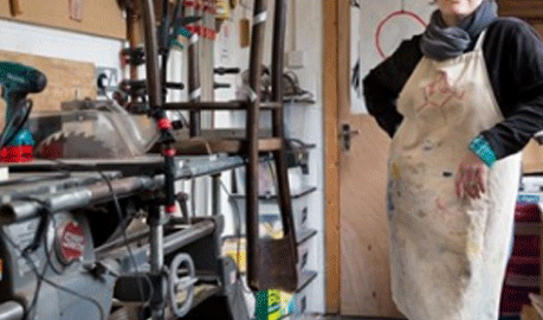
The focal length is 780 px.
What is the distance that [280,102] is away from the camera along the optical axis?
2.49m

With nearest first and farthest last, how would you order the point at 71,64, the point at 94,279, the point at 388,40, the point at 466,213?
the point at 94,279, the point at 466,213, the point at 71,64, the point at 388,40

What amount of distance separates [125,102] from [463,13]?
1208 millimetres

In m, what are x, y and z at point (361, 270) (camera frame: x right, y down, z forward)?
(0.52, 0.65, 4.52)

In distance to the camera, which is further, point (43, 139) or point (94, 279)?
point (43, 139)

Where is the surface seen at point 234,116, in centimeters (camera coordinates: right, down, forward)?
(-19, -23, 424)

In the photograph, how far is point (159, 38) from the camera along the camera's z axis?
2789 millimetres

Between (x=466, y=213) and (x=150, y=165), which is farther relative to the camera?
(x=466, y=213)

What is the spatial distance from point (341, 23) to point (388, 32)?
0.28 metres

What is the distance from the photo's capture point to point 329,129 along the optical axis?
4.52 meters

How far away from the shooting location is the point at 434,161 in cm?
223

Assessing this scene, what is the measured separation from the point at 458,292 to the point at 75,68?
4.64 ft

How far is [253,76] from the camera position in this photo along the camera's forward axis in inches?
89.9

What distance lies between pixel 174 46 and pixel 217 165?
4.24ft

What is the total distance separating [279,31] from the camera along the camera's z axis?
241 cm

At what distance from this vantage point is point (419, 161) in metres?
2.25

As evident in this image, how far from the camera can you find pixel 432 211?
7.29 feet

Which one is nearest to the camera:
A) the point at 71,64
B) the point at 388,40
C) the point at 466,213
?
the point at 466,213

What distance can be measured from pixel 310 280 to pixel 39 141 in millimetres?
2277

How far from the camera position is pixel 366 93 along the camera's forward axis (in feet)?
8.36

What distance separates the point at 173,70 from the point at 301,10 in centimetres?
131

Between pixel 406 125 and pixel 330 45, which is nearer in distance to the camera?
pixel 406 125

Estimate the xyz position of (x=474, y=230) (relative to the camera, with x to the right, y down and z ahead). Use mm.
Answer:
(580, 200, 2177)
